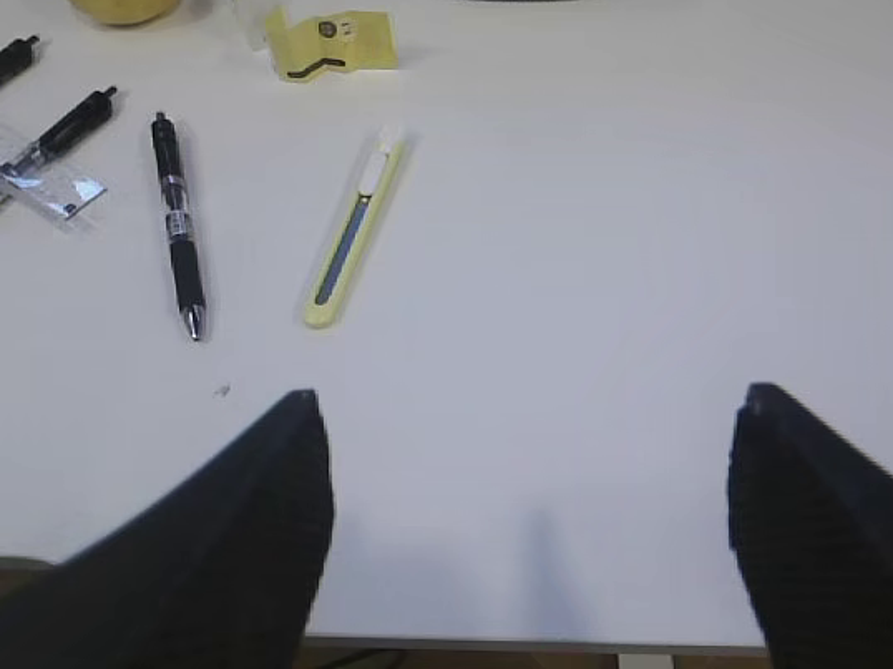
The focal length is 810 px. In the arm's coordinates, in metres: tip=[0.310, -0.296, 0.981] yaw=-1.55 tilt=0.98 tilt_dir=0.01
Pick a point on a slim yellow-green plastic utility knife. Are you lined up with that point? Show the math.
Slim yellow-green plastic utility knife: at (367, 203)
Where the gripper would land if lowered vertically: (507, 611)
Gap right in the picture: about -0.071 m
Gap up in the picture: about 0.193 m
Picture right, in the arm's axes = (cos(yaw), sin(yaw)) = (cos(-1.55), sin(-1.55)) = (0.021, -1.000)
Picture up, in the arm's axes = (-sin(yaw), cos(yaw)) = (1.000, 0.021)
Move = gap right * picture right + gap up * picture up = -0.071 * (0.021, -1.000) + 0.193 * (1.000, 0.021) = (0.192, 0.075) m
Goal = tip + move = (0.310, -0.296) + (0.192, 0.075) = (0.502, -0.221) m
Length of the move = sqrt(0.192^2 + 0.075^2) = 0.206 m
Lined up (within 0.02 m)? 0.206 >= 0.02, so no
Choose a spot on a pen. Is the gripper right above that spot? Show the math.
Pen: at (163, 136)
Where the gripper would land if lowered vertically: (507, 611)
Gap right in the picture: about -0.179 m
Gap up in the picture: about 0.233 m
Picture right, in the arm's axes = (cos(yaw), sin(yaw)) = (cos(-1.55), sin(-1.55)) = (0.021, -1.000)
Picture up, in the arm's axes = (-sin(yaw), cos(yaw)) = (1.000, 0.021)
Move = gap right * picture right + gap up * picture up = -0.179 * (0.021, -1.000) + 0.233 * (1.000, 0.021) = (0.229, 0.184) m
Goal = tip + move = (0.310, -0.296) + (0.229, 0.184) = (0.539, -0.112) m
Length of the move = sqrt(0.229^2 + 0.184^2) = 0.294 m
Lined up (within 0.02 m)? 0.294 >= 0.02, so no
